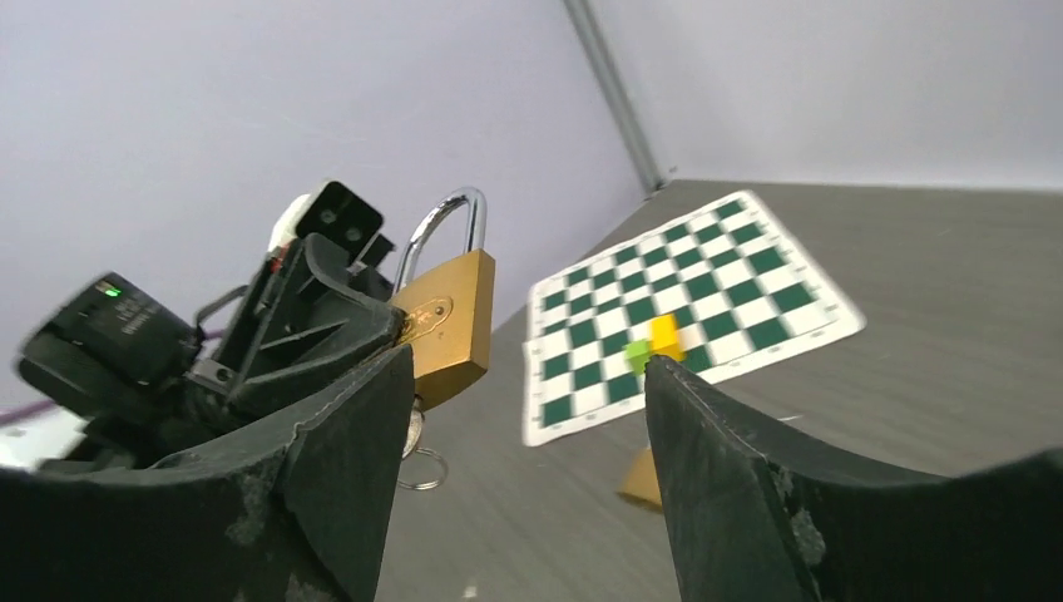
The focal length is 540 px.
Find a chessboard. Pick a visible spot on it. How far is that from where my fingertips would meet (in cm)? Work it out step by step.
Where the fingertips would meet: at (523, 364), depth ≈ 14.9 cm
Chessboard: at (721, 270), depth ≈ 62.6 cm
Ahead = object depth - fingertip depth = 62.6 - 14.9 = 47.7 cm
Right of the fingertips ≈ 21.9 cm
Down from the fingertips ≈ -5.4 cm
Total distance = √(ahead² + right² + down²) = √(47.7² + 21.9² + (-5.4)²) = 52.8 cm
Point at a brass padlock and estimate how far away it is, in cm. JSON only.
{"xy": [444, 300], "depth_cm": 19.2}
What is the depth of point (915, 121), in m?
0.56
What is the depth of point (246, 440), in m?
0.08
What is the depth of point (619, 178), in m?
0.92
